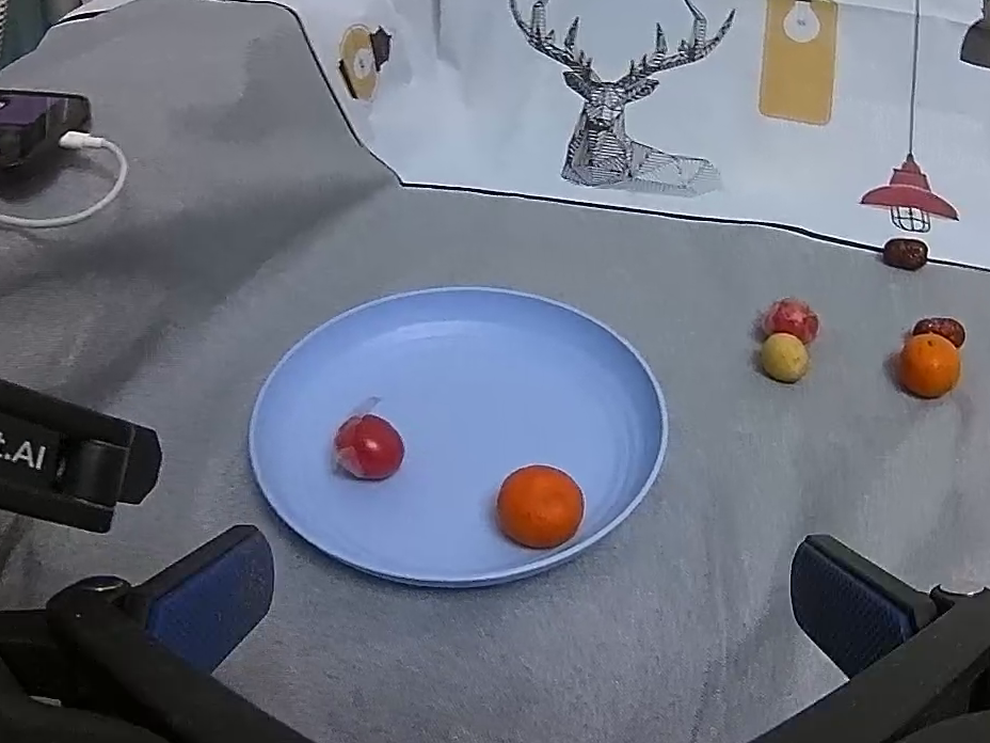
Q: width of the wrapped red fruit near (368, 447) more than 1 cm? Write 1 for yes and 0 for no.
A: 1
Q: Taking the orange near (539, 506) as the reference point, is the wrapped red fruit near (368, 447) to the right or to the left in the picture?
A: Left
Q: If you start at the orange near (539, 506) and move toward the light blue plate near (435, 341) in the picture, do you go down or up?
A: Up
